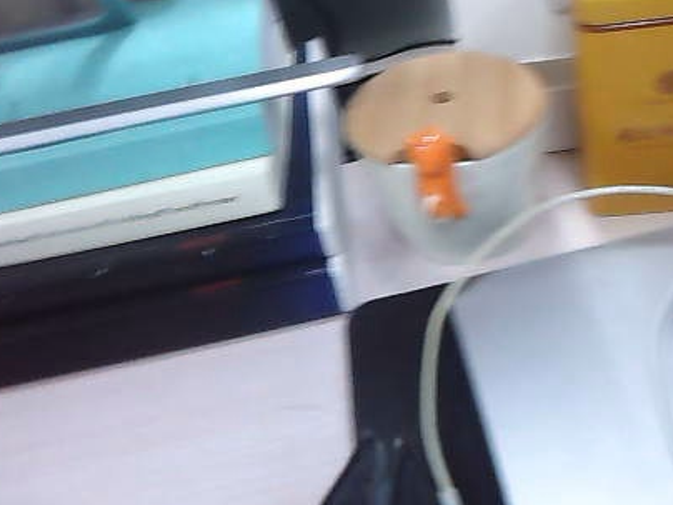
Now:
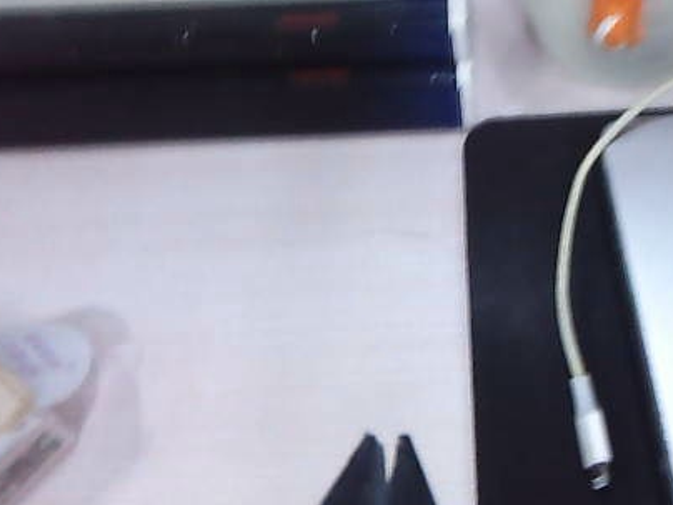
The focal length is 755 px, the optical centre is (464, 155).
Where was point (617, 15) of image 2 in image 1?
[436, 195]
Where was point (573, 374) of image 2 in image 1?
[442, 488]
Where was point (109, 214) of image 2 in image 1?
[35, 439]
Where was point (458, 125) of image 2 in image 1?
[338, 309]
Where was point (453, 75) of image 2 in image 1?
[325, 267]
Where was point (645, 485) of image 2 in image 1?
out of view
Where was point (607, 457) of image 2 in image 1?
out of view
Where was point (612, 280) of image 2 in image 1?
[470, 409]
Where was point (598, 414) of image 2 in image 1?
out of view
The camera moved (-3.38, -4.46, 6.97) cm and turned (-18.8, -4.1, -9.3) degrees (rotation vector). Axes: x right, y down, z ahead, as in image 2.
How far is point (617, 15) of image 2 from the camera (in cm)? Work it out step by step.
In image 1: (436, 195)
Lens distortion: small
Corrected for the turn = (436, 195) rotated by (18.8, 4.1, 9.3) degrees = (505, -58)
Parallax in x = 505 − 617 = -112 px
Pixels from centre = 505 − 464 = 41 px
Depth = (focal length × move right − pixels from centre × move ahead) / parallax = (755 × (-3.38) − 41 × 6.97) / (-112) = (-2551.9 − 285.77) / (-112) = -2837.67 / (-112) = 25.3 cm
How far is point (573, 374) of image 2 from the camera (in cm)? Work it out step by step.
In image 1: (442, 488)
Lens distortion: small
Corrected for the turn = (442, 488) rotated by (18.8, 4.1, 9.3) degrees = (466, 219)
Parallax in y = 219 − 374 = -155 px
Pixels from centre = 219 − 155 = 64 px
Depth = (focal length × move down − pixels from centre × move ahead) / parallax = (755 × (-4.46) − 64 × 6.97) / (-155) = (-3367.3 − 446.08) / (-155) = -3813.38 / (-155) = 24.6 cm
